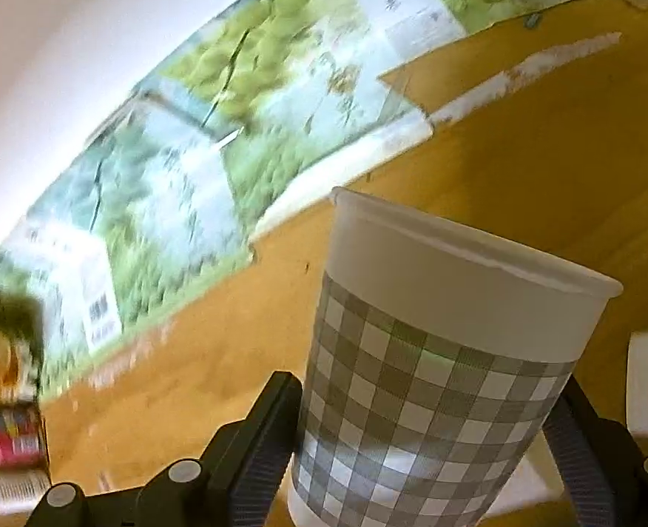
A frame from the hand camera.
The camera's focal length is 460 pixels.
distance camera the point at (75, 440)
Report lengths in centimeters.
39
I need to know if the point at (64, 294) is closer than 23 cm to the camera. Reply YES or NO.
NO
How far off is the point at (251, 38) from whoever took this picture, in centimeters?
28
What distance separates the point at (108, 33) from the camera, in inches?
9
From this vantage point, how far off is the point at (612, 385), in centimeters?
21
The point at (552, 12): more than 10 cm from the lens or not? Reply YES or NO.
YES
